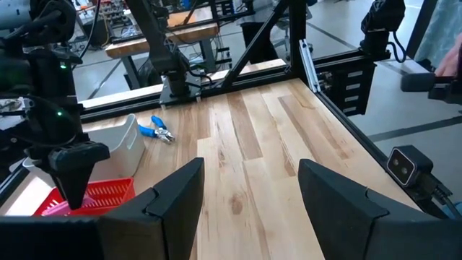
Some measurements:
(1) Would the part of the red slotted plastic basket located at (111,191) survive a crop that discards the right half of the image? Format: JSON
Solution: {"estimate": "yes"}
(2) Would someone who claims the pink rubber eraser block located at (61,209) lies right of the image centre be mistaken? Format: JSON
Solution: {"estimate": "yes"}
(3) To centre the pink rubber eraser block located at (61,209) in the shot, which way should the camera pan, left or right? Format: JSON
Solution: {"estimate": "left"}
